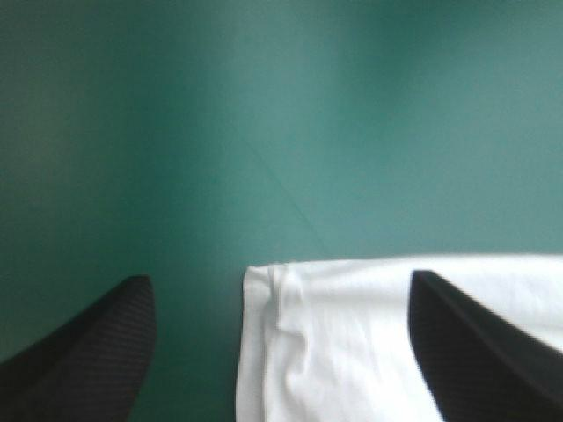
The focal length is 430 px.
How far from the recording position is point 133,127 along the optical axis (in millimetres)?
245

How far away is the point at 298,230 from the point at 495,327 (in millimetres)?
153

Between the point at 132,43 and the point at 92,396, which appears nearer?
the point at 92,396

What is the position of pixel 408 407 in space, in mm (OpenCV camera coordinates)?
(61, 102, 204)

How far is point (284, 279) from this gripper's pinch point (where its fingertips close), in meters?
0.11

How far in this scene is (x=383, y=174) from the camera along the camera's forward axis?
0.830 ft

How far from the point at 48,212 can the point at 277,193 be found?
11.8 centimetres

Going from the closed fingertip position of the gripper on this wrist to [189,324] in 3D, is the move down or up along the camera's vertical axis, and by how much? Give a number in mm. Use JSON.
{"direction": "down", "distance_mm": 35}

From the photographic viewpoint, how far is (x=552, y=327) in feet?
0.77

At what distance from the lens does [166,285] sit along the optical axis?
0.22 metres

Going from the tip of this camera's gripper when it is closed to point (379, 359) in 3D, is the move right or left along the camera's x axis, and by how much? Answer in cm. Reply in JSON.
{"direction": "right", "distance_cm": 4.7}

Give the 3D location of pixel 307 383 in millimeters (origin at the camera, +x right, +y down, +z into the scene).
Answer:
(14, 90, 202)

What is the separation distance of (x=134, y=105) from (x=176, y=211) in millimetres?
68

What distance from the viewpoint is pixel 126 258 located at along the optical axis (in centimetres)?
22.1

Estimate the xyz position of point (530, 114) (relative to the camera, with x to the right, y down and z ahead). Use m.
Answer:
(0.161, -0.048, 0.279)

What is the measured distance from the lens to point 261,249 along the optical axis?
23.0 centimetres

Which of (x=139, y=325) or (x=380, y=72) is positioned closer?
(x=139, y=325)

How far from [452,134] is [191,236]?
0.549 ft

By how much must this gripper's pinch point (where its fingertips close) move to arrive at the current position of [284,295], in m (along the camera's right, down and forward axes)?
(0.002, 0.023, 0.102)

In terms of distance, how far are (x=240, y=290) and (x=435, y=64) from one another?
0.622ft

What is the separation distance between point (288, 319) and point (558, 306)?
0.15 m

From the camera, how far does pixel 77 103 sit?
0.807 ft

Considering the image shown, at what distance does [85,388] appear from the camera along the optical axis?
0.267 ft

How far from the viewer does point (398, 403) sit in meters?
0.20

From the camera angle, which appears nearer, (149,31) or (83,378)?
(83,378)
